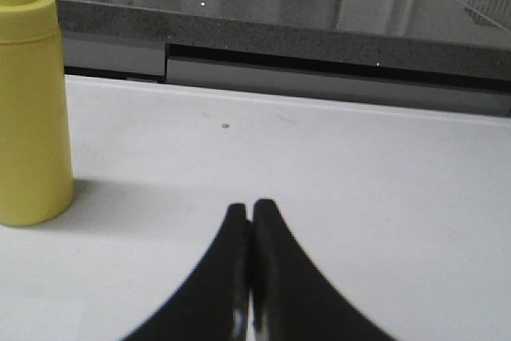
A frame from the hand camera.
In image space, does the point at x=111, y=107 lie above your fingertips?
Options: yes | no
yes
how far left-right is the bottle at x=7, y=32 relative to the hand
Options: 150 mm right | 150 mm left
150 mm left
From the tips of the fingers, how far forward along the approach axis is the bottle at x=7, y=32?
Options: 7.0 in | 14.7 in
7.0 in
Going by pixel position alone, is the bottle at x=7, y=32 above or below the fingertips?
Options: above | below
above
